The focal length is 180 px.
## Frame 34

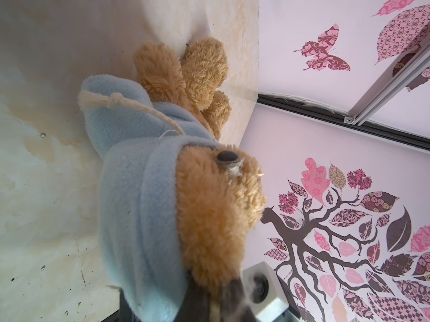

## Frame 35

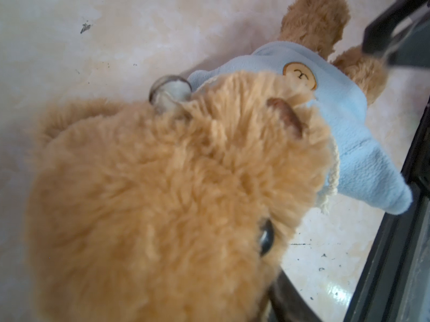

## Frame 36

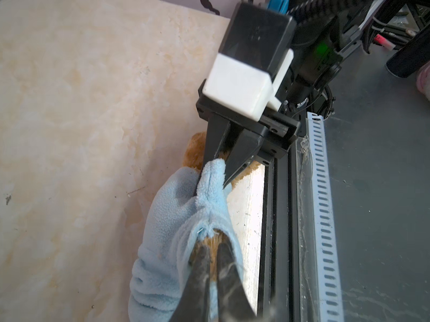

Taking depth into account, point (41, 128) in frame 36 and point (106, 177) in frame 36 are 157 mm apart.
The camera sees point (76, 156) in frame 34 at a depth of 163 mm.
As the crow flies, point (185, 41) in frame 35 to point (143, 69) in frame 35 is 63 mm.
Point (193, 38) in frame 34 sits 259 mm from the camera.
